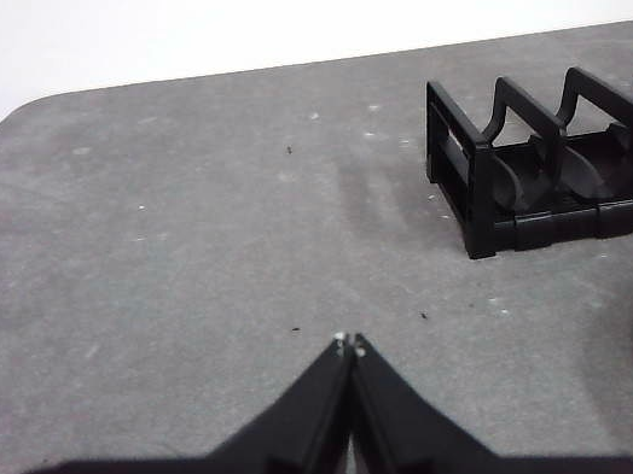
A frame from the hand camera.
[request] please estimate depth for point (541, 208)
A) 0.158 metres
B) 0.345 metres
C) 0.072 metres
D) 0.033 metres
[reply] B
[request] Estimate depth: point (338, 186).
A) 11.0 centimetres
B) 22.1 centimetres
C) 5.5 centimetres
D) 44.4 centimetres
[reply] D
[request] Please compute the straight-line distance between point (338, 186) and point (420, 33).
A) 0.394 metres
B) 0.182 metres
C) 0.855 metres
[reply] A
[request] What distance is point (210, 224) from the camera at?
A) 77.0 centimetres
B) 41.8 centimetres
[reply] B
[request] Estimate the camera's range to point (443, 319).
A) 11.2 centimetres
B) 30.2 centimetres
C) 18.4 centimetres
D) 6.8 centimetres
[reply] B
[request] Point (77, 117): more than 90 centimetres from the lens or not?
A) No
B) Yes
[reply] A
